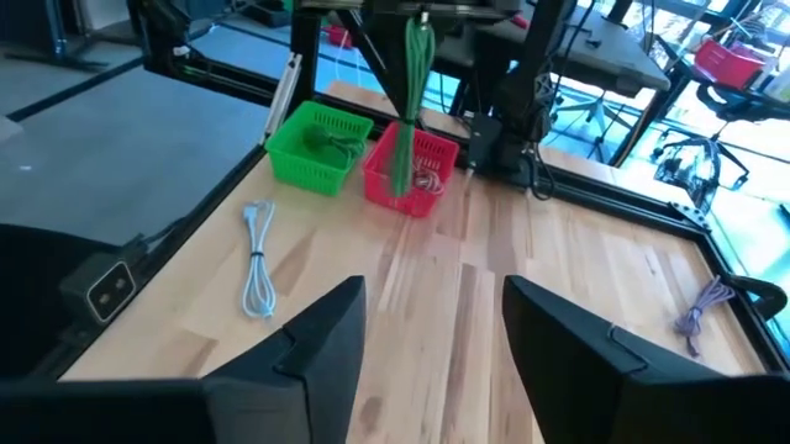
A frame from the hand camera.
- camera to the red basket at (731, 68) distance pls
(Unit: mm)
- The depth is 1884 mm.
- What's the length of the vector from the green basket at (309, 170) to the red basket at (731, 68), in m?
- Around 2.265 m.
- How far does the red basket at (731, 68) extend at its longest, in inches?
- around 10.9 in
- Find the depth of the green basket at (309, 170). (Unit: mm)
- The camera is 532 mm from the green basket at (309, 170).
